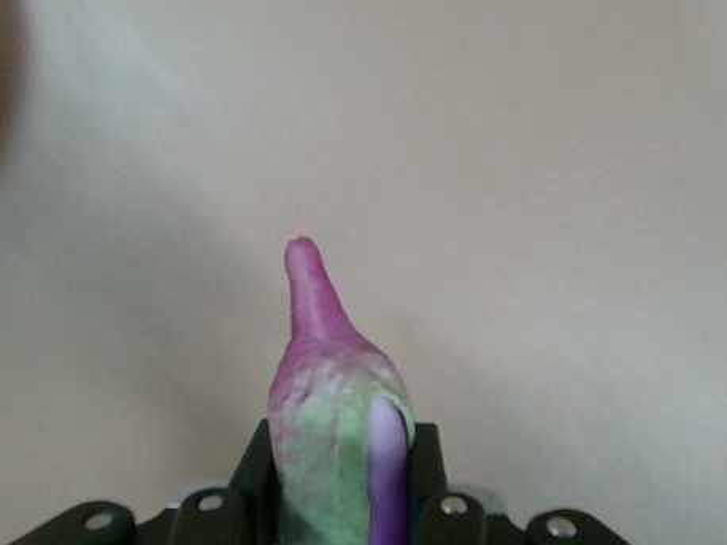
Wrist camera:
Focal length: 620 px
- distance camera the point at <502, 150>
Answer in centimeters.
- 29.0cm
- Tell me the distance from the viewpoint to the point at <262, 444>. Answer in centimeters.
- 14.8cm
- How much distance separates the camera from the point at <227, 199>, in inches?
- 11.3in
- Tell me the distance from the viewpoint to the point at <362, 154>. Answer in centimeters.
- 28.9cm
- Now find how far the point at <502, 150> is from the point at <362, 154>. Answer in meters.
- 0.067m
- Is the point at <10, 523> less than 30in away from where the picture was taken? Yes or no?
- yes
